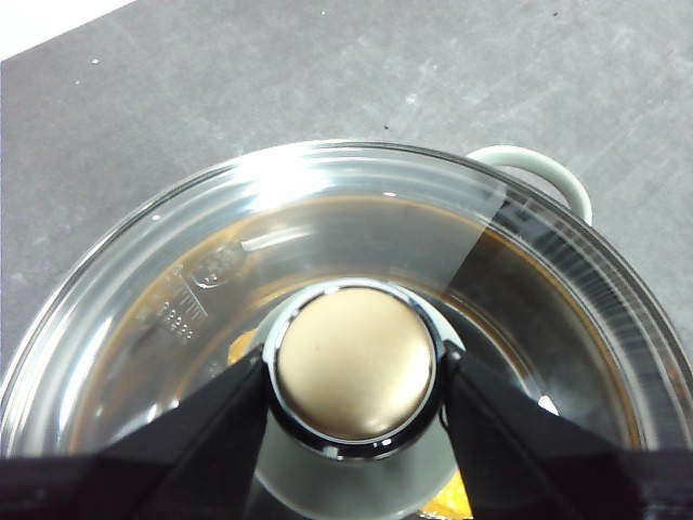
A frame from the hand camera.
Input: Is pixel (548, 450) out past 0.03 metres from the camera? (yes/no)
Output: yes
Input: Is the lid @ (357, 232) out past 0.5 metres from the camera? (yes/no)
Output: no
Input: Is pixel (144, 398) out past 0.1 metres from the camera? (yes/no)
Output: yes
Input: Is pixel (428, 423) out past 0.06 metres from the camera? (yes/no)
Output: yes
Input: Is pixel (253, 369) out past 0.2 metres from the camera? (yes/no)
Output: no
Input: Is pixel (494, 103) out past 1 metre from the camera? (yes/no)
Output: no
